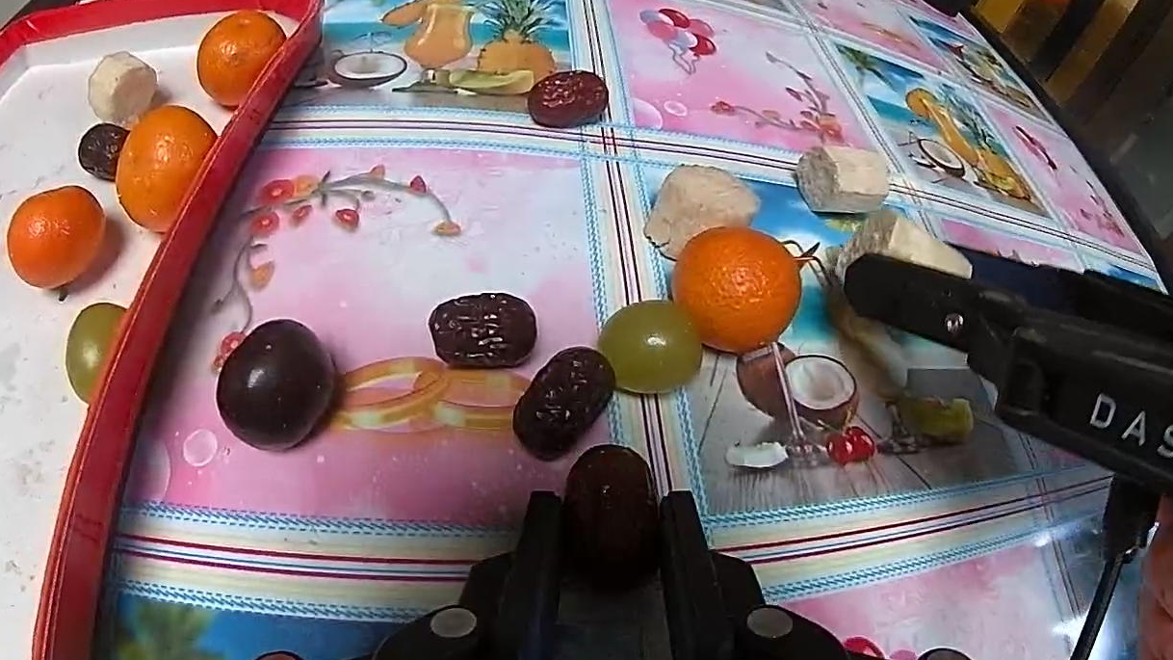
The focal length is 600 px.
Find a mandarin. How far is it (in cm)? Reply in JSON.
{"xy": [739, 287], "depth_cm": 14.6}
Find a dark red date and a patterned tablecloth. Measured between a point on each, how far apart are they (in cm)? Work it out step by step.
Dark red date: at (607, 517), depth ≈ 11.4 cm
Patterned tablecloth: at (465, 187), depth ≈ 18.0 cm
Difference in the image plane ≈ 9.7 cm
Depth difference = 18.0 - 11.4 = 6.6 cm
Total distance = √(difference in the image plane² + depth difference²) = √(9.7² + 6.6²) = 11.7 cm
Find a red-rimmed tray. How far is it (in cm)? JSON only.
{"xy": [100, 419], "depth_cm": 9.0}
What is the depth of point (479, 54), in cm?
22.3
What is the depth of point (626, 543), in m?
0.11
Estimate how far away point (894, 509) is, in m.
0.15
